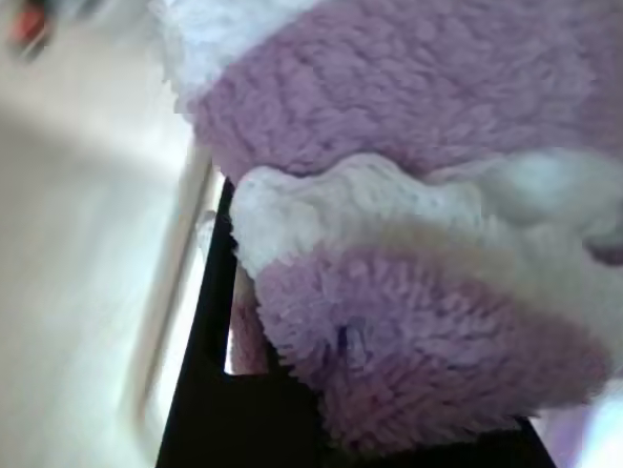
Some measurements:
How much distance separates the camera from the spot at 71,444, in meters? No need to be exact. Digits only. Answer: 1.31
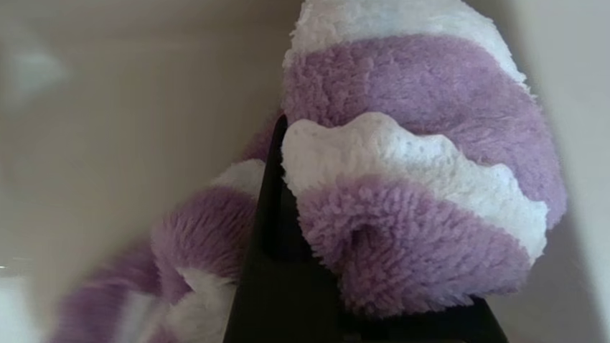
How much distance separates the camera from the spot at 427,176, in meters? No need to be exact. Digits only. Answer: 0.08
